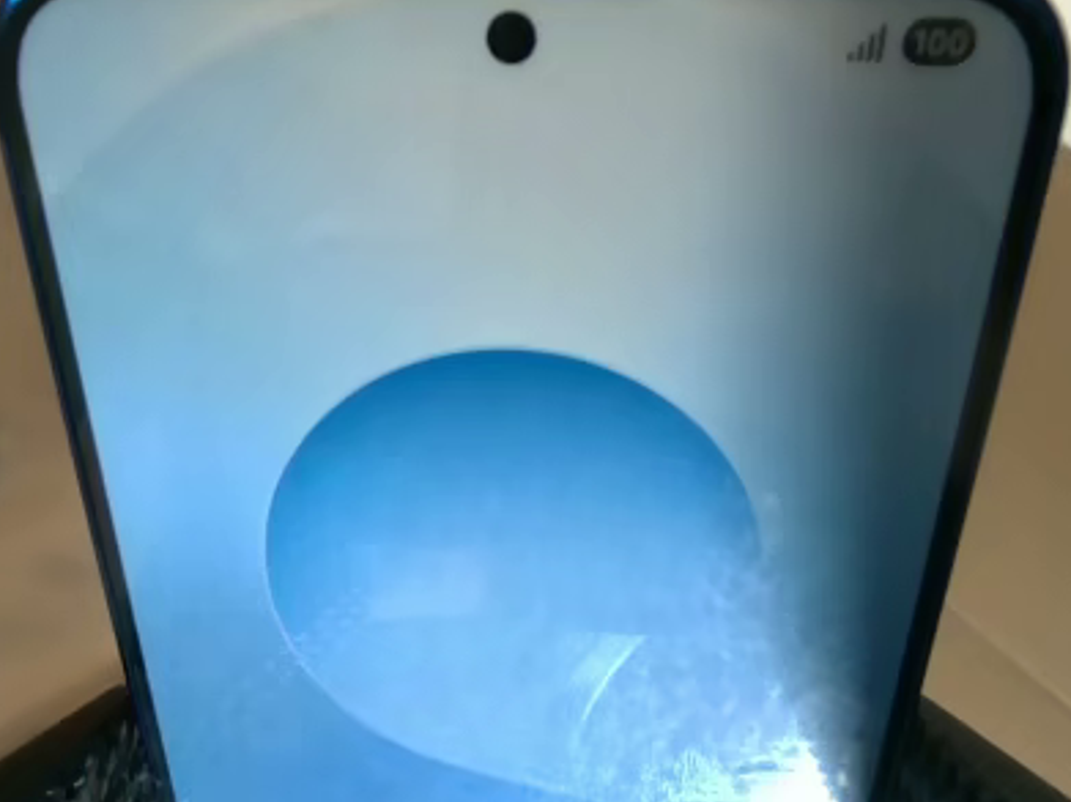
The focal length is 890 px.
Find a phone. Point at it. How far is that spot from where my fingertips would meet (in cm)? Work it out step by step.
Where the fingertips would meet: at (517, 740), depth ≈ 9.5 cm
Phone: at (530, 236), depth ≈ 6.7 cm
Forward = object depth - fingertip depth = 6.7 - 9.5 = -2.8 cm
Right of the fingertips ≈ 0.1 cm
Down from the fingertips ≈ -4.8 cm
Distance = sqrt(forward^2 + right^2 + down^2) = sqrt((-2.8)^2 + 0.1^2 + (-4.8)^2) = 5.6 cm
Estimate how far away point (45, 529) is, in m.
0.339
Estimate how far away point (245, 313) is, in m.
0.070
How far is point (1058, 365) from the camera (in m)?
0.829
